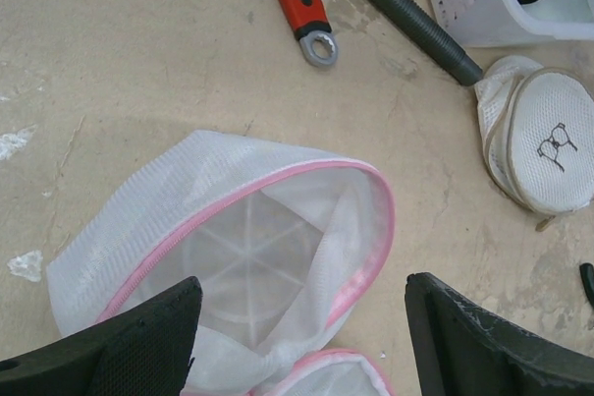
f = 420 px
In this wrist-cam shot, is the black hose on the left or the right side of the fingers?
right
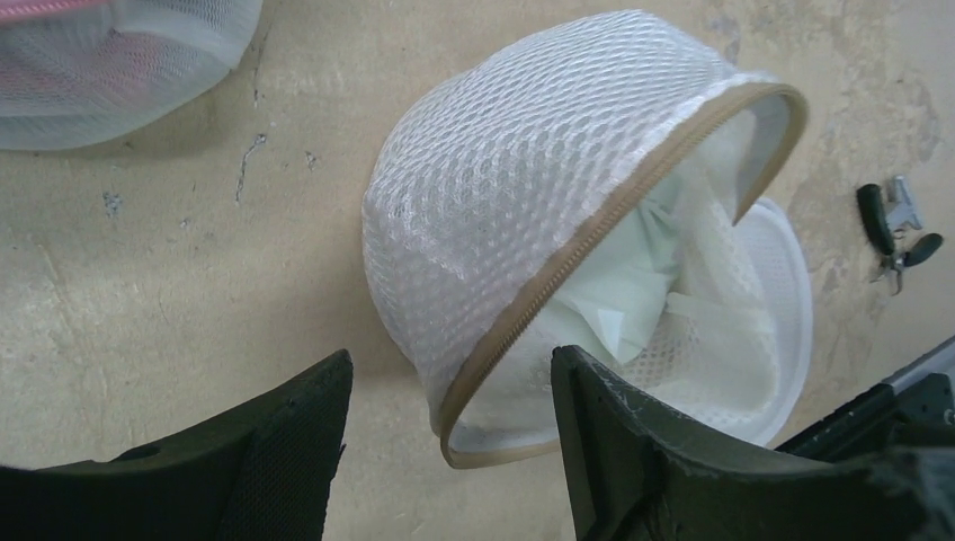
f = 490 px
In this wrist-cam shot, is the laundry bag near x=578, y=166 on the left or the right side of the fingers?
right
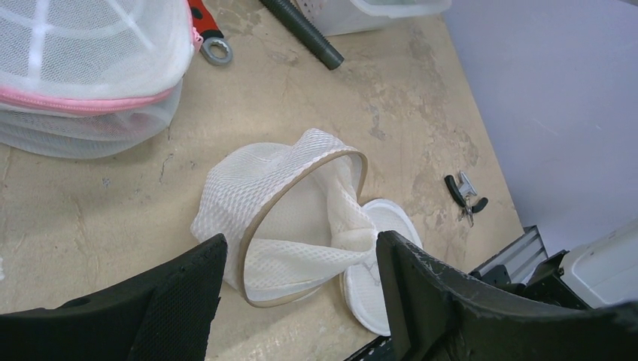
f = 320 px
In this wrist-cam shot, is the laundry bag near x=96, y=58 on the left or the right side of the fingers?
left
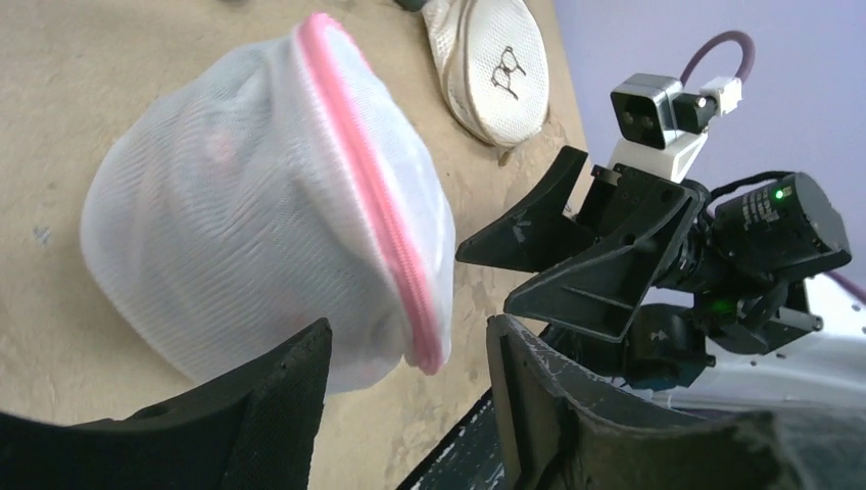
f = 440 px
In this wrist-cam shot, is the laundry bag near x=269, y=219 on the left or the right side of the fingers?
left
